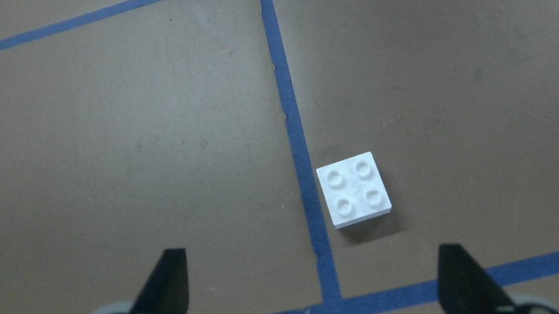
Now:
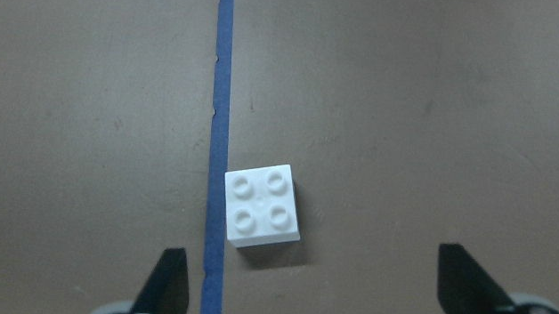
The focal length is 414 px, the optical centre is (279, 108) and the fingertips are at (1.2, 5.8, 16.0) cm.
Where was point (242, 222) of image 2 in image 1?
[343, 208]
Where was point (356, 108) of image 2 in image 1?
[412, 87]
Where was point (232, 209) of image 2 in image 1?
[332, 199]
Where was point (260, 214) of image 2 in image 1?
[356, 199]
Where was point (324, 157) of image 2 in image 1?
[394, 136]
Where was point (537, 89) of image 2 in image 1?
out of view
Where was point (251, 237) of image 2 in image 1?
[354, 219]
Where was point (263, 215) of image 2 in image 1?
[359, 199]
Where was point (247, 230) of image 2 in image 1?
[349, 214]
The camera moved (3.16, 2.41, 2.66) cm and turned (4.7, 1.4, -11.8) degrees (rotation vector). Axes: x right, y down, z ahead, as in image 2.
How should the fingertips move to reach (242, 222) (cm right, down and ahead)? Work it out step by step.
In image 1: (343, 208)
Lens distortion: small
With the camera's turn undone = (343, 208) rotated by (-4.7, -1.4, 11.8) degrees = (308, 254)
Shift in x = 308 - 242 = 66 px
Pixels from centre = 308 - 279 = 29 px
Depth = (focal length × move right - pixels from centre × move ahead) / shift = (414 × 3.16 - 29 × 2.66) / 66 = (1308.24 - 77.14) / 66 = 1231.1 / 66 = 18.7 cm
Right of the camera = (x - centre x) × depth / focal length = (242 - 279) × 18.7 / 414 = -1.7 cm
Down from the camera = (y - centre y) × depth / focal length = (222 - 108) × 18.7 / 414 = 5.1 cm
From the fingertips = (right, down, depth) - fingertips = (-1.7, 5.1, 18.7) - (1.2, 5.8, 16.0) = (-2.9, -0.7, 2.7) cm
Would closing now pinch that exact spot? no
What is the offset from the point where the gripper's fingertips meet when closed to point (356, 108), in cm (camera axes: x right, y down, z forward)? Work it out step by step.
In image 1: (412, 87)
Lens distortion: small
With the camera's turn undone = (412, 87) rotated by (-4.7, -1.4, 11.8) degrees = (399, 147)
Shift in x = 399 - 356 = 43 px
Pixels from centre = 399 - 279 = 120 px
Depth = (focal length × move right - pixels from centre × move ahead) / shift = (414 × 3.16 - 120 × 2.66) / 43 = (1308.24 - 319.2) / 43 = 989.04 / 43 = 23.0 cm
Right of the camera = (x - centre x) × depth / focal length = (356 - 279) × 23.0 / 414 = 4.3 cm
Down from the camera = (y - centre y) × depth / focal length = (108 - 108) × 23.0 / 414 = 0.0 cm
From the fingertips = (right, down, depth) - fingertips = (4.3, 0.0, 23.0) - (1.2, 5.8, 16.0) = (3.1, -5.8, 7.0) cm
Would closing now pinch that exact spot? no
